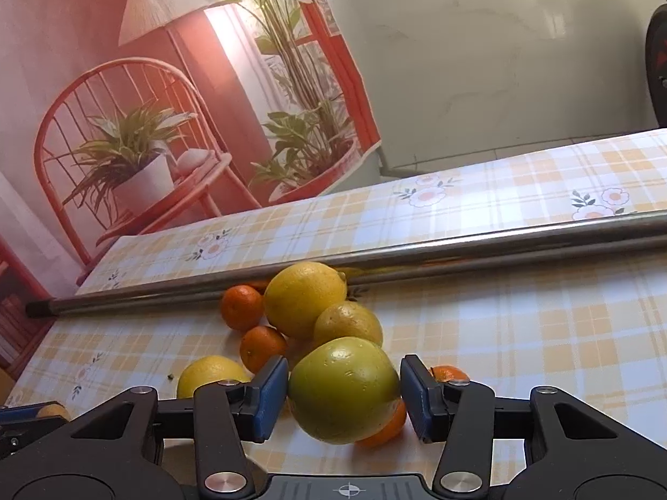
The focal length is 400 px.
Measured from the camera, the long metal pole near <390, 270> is 311 mm away.
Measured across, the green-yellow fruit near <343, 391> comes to 38 mm.
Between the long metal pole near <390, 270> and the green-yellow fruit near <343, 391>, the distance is 193 mm.
